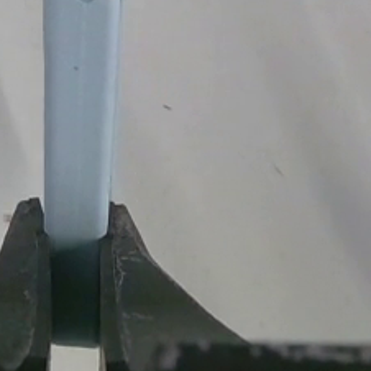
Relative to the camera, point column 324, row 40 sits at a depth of 14.5 in.
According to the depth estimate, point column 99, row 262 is 4.3 in from the camera.
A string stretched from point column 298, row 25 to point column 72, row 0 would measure 11.0 in.
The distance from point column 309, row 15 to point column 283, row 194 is 4.3 in.
